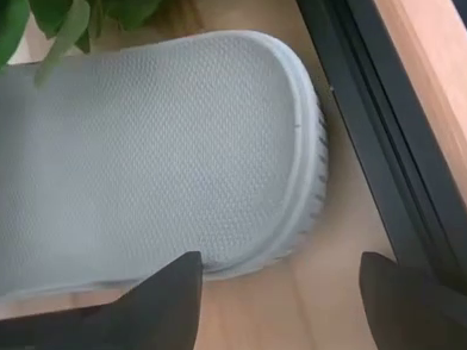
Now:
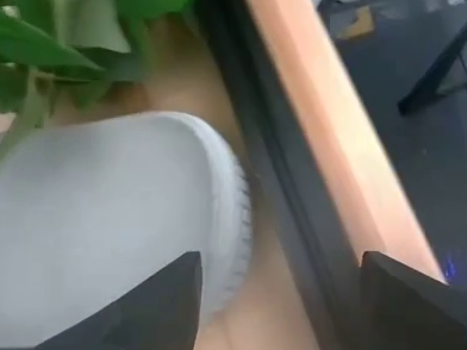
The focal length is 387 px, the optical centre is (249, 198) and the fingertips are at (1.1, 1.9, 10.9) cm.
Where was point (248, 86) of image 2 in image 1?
out of view
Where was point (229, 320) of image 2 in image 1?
[297, 261]
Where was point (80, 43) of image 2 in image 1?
out of view
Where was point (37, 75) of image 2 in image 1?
out of view
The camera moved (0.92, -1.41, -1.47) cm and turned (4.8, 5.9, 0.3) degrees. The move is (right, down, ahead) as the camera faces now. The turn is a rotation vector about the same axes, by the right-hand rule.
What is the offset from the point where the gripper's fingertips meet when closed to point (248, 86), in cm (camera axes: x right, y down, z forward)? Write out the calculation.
Match in image 1: out of view, so can't triangulate
Depth by eye: about 13.9 cm
Right of the camera = (x - centre x) * depth / focal length = (248 - 249) * 13.9 / 387 = 0.0 cm
Down from the camera = (y - centre y) * depth / focal length = (86 - 198) * 13.9 / 387 = -4.0 cm
Offset = (right, down, depth) - fingertips = (0.0, -4.0, 13.9) - (1.1, 1.9, 10.9) = (-1.1, -5.9, 3.0) cm
Between the fingers? no
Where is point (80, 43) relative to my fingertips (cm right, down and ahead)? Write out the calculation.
Match in image 1: out of view, so can't triangulate
Depth by eye: about 10.2 cm
Right of the camera = (x - centre x) * depth / focal length = (80 - 249) * 10.2 / 387 = -4.5 cm
Down from the camera = (y - centre y) * depth / focal length = (43 - 198) * 10.2 / 387 = -4.1 cm
Offset = (right, down, depth) - fingertips = (-4.5, -4.1, 10.2) - (1.1, 1.9, 10.9) = (-5.6, -6.0, -0.7) cm
Between the fingers? no
